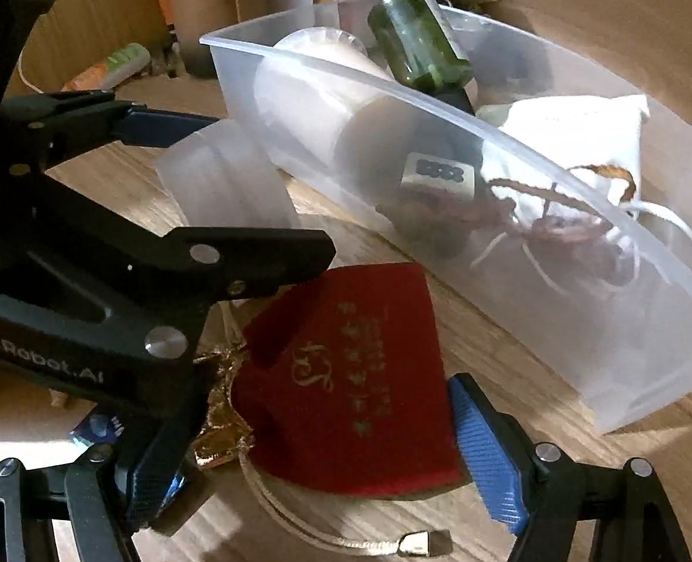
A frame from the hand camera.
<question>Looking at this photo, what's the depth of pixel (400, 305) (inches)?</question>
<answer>4.5 inches</answer>
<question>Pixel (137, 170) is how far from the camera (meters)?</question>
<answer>0.194 meters</answer>
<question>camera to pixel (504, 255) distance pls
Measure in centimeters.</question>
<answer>10.8 centimeters</answer>
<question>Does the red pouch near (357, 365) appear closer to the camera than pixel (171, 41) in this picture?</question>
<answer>yes</answer>
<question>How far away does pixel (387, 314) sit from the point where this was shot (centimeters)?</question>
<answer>11.3 centimeters</answer>
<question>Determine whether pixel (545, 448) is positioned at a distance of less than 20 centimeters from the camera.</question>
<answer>yes</answer>
